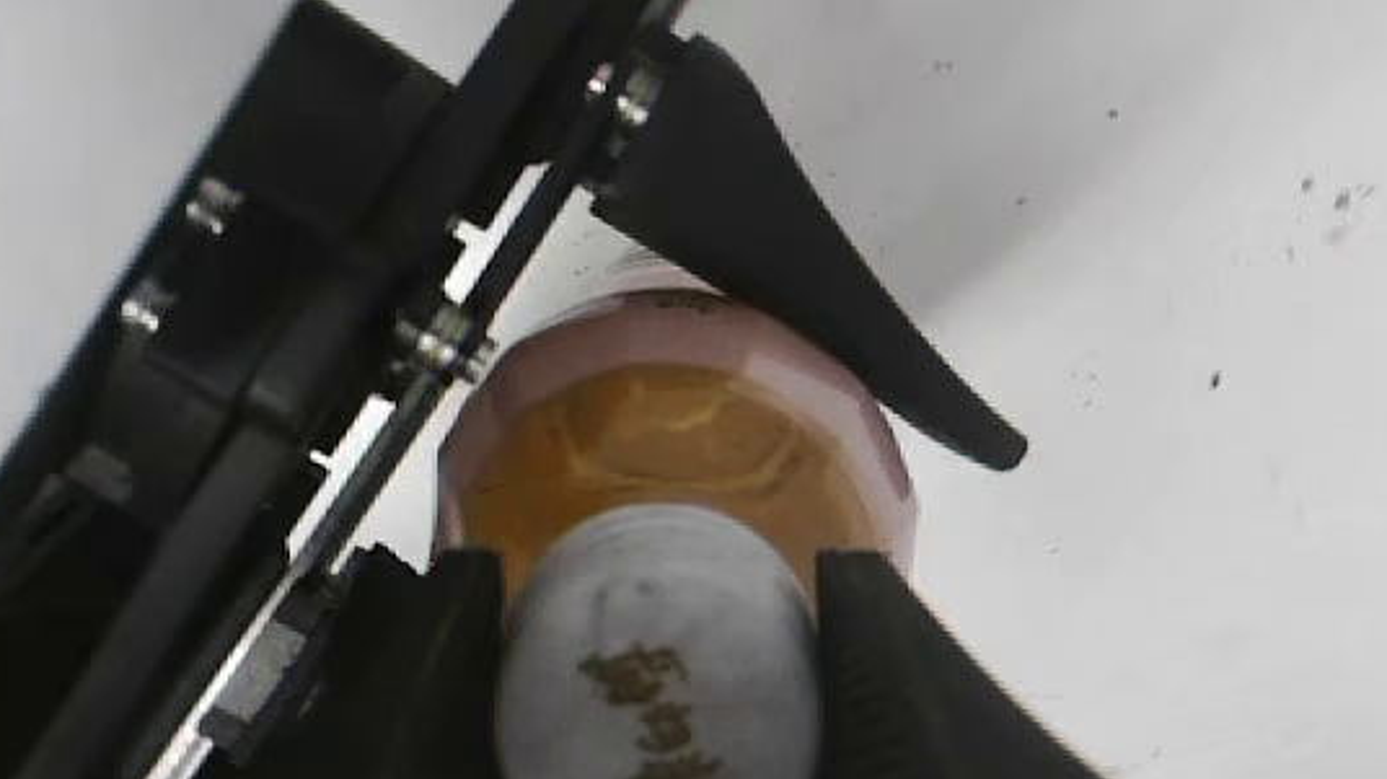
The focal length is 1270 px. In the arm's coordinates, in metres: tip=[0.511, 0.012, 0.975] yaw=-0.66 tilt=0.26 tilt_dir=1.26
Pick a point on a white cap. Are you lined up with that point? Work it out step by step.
White cap: at (663, 718)
Where the gripper would land: (664, 651)
Error right in the image ≈ 0.001 m
Error up in the image ≈ 0.002 m
Image right, in the arm's axes = (cos(yaw), sin(yaw)) = (cos(-0.66), sin(-0.66)) = (0.790, -0.613)
Image up, in the arm's axes = (-sin(yaw), cos(yaw)) = (0.613, 0.790)
Move = error right · image right + error up · image up = 0.001 · (0.790, -0.613) + 0.002 · (0.613, 0.790) = (0.002, 0.001) m
Target = tip + move = (0.511, 0.012) + (0.002, 0.001) = (0.513, 0.013) m
Length of the move = √(0.002² + 0.001²) = 0.002 m
Lined up (within 0.02 m)? 0.002 < 0.02, so yes
